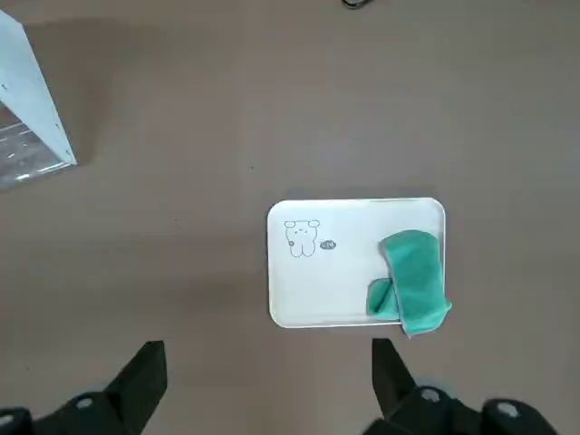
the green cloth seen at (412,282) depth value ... 59 centimeters
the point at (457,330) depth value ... 63 centimeters
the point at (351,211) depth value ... 61 centimeters
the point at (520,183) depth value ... 61 centimeters
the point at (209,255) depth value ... 60 centimeters
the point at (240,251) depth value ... 60 centimeters
